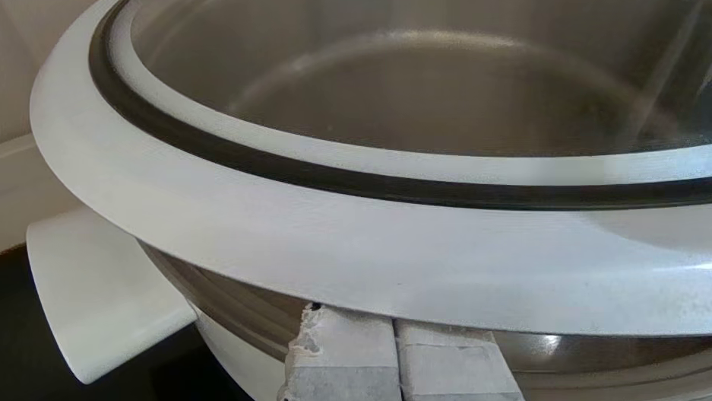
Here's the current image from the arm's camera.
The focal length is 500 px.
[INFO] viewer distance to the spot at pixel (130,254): 7 in
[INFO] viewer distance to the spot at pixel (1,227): 12 in
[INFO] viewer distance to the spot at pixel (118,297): 7 in
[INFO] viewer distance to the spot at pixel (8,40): 12 in
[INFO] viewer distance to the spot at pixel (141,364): 10 in
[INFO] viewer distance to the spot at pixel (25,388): 9 in
